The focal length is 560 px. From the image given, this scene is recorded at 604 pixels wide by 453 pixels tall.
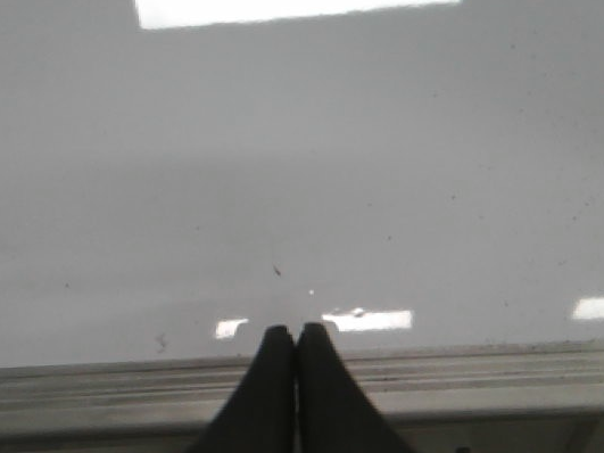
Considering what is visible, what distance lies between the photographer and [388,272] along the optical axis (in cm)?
18.3

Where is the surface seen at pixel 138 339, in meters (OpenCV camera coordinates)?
(-0.053, 0.036, 0.180)

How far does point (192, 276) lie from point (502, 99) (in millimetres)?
119

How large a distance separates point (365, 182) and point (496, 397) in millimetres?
78

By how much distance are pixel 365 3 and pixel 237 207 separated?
0.267 ft

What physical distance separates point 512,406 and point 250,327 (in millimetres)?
84

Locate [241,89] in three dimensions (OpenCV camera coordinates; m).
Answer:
(-0.020, -0.046, 0.186)

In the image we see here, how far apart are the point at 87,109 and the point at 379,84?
9.9 centimetres

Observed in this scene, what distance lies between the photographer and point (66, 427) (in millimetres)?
171

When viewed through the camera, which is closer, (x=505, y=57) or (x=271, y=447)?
(x=271, y=447)

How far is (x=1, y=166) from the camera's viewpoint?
18.4 centimetres

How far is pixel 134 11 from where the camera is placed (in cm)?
18.4

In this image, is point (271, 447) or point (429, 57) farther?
point (429, 57)

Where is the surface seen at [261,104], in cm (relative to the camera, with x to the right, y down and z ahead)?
(-1.4, -4.1, 18.6)

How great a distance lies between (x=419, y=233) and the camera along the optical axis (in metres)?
0.185

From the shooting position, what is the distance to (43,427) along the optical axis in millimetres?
171

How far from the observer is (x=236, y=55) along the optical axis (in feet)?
0.608

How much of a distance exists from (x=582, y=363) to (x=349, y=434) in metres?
0.135

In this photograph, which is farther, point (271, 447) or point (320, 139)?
point (320, 139)

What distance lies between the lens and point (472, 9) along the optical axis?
0.187 m

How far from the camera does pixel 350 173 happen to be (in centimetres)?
18.6
